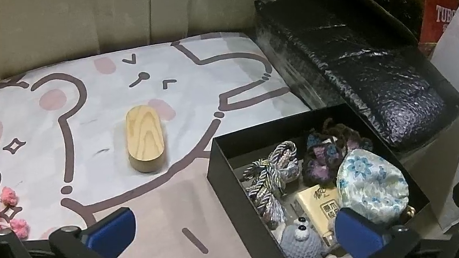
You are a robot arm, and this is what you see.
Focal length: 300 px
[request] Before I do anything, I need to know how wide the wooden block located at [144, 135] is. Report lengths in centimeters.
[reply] roughly 4.5 centimeters
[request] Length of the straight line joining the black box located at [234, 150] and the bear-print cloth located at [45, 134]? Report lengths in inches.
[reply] It comes to 10.2 inches.
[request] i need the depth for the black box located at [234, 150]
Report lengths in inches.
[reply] Estimated at 13.3 inches.
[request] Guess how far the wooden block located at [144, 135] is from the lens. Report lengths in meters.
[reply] Roughly 0.353 meters from the viewpoint.
